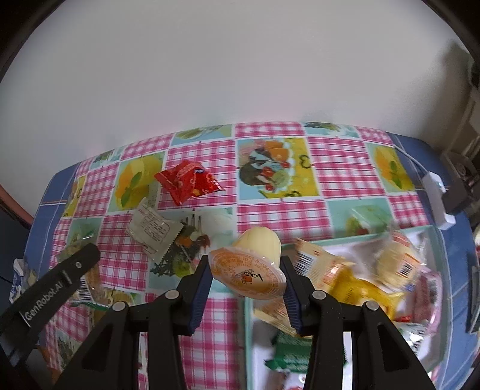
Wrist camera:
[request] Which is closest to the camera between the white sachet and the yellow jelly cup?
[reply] The yellow jelly cup
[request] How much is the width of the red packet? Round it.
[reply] 6 centimeters
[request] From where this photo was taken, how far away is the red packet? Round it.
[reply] 22 centimeters
